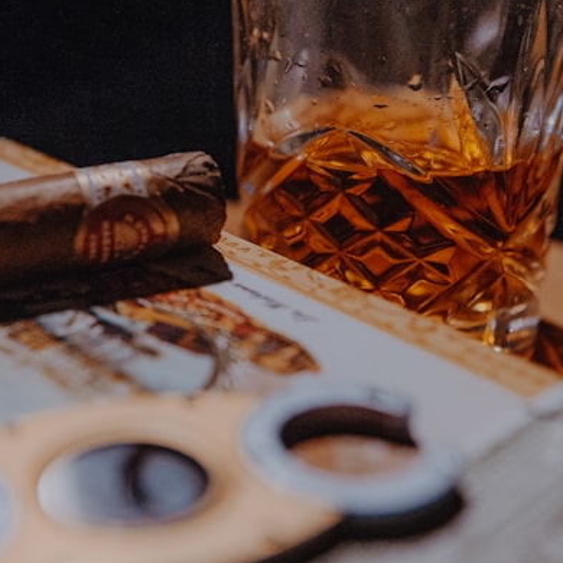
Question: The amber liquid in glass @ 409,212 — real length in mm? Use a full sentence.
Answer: Lengthwise, the amber liquid in glass @ 409,212 comes in at around 71 millimeters.

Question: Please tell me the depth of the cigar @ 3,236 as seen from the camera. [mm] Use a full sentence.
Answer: The camera's distance to the cigar @ 3,236 comes out to 274 millimeters.

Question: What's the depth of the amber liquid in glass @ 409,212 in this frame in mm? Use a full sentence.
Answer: The camera sees the amber liquid in glass @ 409,212 at a depth of 320 millimeters.

